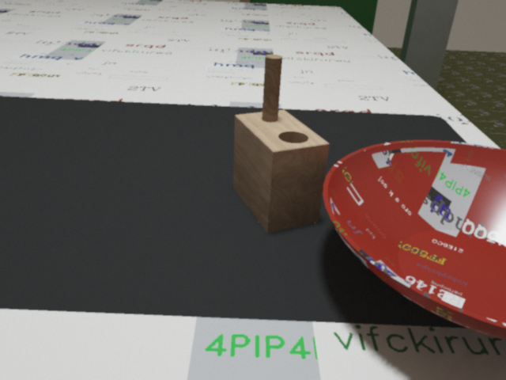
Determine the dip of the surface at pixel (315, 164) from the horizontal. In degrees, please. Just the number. 90
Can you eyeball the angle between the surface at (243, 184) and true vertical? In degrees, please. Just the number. 0
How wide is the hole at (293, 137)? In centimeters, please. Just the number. 1.9
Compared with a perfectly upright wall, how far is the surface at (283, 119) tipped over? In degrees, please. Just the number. 90
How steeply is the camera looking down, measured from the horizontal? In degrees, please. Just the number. 30
